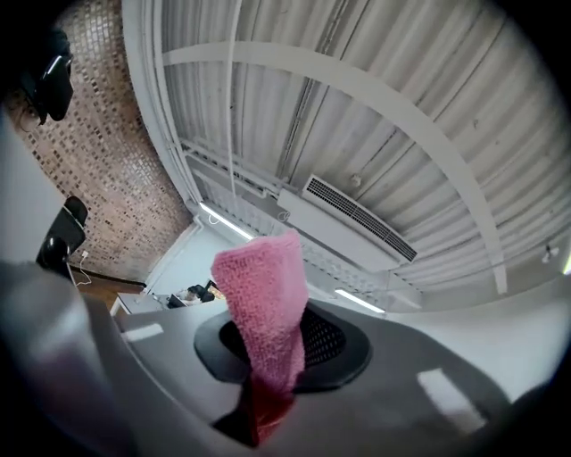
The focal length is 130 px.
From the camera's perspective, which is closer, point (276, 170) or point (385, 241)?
point (385, 241)

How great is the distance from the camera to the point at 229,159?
4.021 feet

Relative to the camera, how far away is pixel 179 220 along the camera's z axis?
9.443ft

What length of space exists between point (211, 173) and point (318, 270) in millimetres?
3202

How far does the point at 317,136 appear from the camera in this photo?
1036 millimetres

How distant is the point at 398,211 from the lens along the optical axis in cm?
112.6

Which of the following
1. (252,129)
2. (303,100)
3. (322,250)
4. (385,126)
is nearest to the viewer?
(385,126)

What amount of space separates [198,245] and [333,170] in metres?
3.414

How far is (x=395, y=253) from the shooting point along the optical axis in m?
1.148

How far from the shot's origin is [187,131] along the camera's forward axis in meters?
1.727

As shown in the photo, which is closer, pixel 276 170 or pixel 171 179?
pixel 276 170

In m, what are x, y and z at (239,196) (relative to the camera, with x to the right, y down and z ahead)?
(-0.661, -0.384, 1.858)

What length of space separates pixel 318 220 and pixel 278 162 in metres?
0.801

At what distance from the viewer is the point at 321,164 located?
1.231m

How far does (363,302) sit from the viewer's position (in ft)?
6.358

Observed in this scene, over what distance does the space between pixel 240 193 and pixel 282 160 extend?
32.13 inches

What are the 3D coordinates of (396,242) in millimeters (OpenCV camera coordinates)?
(1065, 181, 1068)

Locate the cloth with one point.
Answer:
[265,312]
